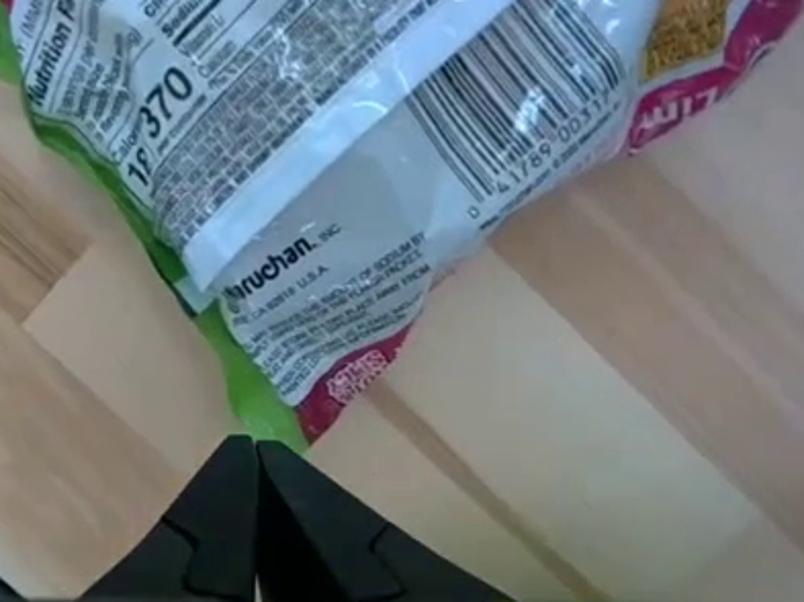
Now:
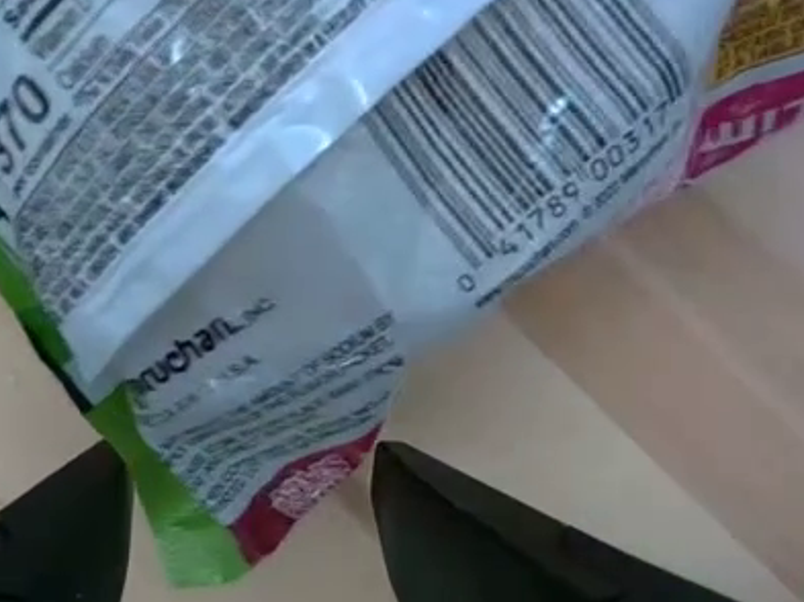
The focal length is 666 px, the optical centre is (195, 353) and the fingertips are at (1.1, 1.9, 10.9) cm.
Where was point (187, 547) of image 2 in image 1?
[261, 430]
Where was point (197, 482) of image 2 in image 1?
[275, 368]
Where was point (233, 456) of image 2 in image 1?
[302, 349]
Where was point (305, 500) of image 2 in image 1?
[352, 388]
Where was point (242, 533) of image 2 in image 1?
[305, 414]
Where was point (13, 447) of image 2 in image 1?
[115, 364]
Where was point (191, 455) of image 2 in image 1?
[272, 348]
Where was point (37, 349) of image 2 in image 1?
[157, 270]
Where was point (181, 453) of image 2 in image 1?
[264, 346]
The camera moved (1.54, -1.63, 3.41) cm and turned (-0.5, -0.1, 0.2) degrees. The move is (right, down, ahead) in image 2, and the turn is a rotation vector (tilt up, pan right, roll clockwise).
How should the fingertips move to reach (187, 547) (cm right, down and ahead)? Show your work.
Same point in image 1: (261, 430)
Lens distortion: small
Corrected for the turn = (261, 430) rotated by (0.5, 0.1, -0.2) degrees = (262, 424)
Shift in y = 424 - 547 = -123 px
Pixels from centre = 424 - 353 = 71 px
Depth = (focal length * move down - pixels from centre * move ahead) / shift = (666 * (-1.63) - 71 * 3.41) / (-123) = (-1085.58 - 242.11) / (-123) = -1327.69 / (-123) = 10.8 cm
Right of the camera = (x - centre x) * depth / focal length = (187 - 195) * 10.8 / 666 = -0.1 cm
Down from the camera = (y - centre y) * depth / focal length = (547 - 353) * 10.8 / 666 = 3.1 cm
Offset = (right, down, depth) - fingertips = (-0.1, 3.1, 10.8) - (1.1, 1.9, 10.9) = (-1.2, 1.2, -0.1) cm
Between the fingers? maybe
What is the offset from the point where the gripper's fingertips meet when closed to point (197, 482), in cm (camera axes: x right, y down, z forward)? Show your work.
Same point in image 1: (275, 368)
Lens distortion: small
Corrected for the turn = (275, 368) rotated by (0.5, 0.1, -0.2) degrees = (276, 362)
Shift in y = 362 - 482 = -120 px
Pixels from centre = 362 - 353 = 9 px
Depth = (focal length * move down - pixels from centre * move ahead) / shift = (666 * (-1.63) - 9 * 3.41) / (-120) = (-1085.58 - 30.69) / (-120) = -1116.27 / (-120) = 9.3 cm
Right of the camera = (x - centre x) * depth / focal length = (197 - 195) * 9.3 / 666 = 0.0 cm
Down from the camera = (y - centre y) * depth / focal length = (482 - 353) * 9.3 / 666 = 1.8 cm
Offset = (right, down, depth) - fingertips = (0.0, 1.8, 9.3) - (1.1, 1.9, 10.9) = (-1.1, -0.1, -1.6) cm
Between the fingers? yes
